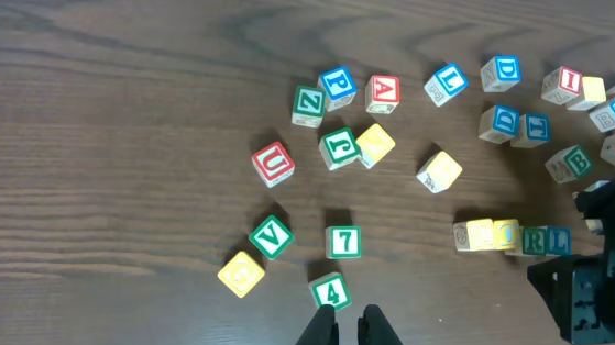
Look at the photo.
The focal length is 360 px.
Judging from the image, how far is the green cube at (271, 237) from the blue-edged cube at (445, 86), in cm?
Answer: It's about 24.2 centimeters.
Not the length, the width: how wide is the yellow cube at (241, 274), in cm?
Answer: Looks like 3.1 centimeters.
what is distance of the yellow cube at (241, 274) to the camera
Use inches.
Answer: 12.4 inches.
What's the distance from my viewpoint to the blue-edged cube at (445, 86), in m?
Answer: The camera is 0.385 meters from the blue-edged cube at (445, 86).
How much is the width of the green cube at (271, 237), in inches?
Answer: Close to 1.2 inches.
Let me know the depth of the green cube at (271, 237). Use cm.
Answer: I'd say 32.4 centimeters.
